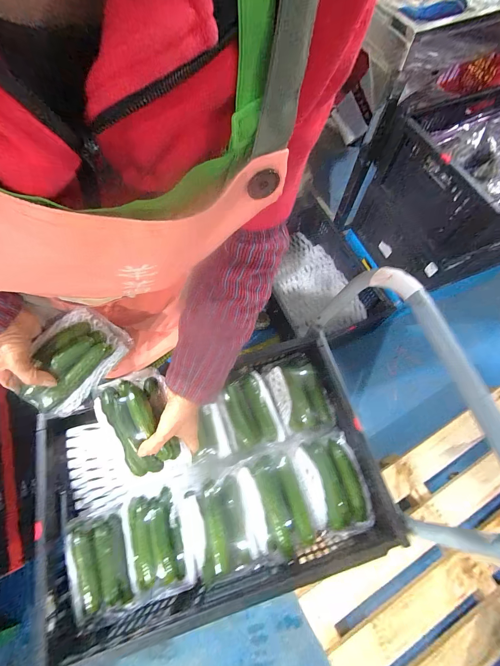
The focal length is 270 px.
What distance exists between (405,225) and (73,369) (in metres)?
1.050

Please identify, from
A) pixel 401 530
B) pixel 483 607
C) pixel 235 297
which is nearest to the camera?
pixel 235 297

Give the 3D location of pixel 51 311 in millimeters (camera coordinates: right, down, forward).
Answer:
(-338, -37, 456)

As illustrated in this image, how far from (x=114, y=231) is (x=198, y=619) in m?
0.611

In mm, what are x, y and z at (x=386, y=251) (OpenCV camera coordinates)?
(521, -311, 1021)

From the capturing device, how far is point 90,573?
44.8 cm

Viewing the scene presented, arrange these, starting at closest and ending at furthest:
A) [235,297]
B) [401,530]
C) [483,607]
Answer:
[235,297]
[401,530]
[483,607]

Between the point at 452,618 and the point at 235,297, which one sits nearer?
the point at 235,297

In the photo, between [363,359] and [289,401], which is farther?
[363,359]

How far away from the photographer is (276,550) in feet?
1.608

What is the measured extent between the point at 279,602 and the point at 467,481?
29.60 inches

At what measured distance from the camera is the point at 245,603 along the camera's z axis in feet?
1.496

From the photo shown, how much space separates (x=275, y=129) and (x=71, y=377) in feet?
1.437

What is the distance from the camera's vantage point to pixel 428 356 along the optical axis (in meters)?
1.033

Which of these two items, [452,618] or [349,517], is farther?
[452,618]

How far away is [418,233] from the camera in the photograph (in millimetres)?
875

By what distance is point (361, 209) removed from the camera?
3.628 ft

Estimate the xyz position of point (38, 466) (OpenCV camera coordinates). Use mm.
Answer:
(-386, 244, 490)

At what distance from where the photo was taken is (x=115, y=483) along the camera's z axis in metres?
0.543

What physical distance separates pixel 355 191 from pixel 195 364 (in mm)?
1016

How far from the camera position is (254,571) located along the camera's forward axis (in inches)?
19.01

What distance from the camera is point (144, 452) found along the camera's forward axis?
1.274 feet

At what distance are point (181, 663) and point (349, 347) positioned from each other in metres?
1.226
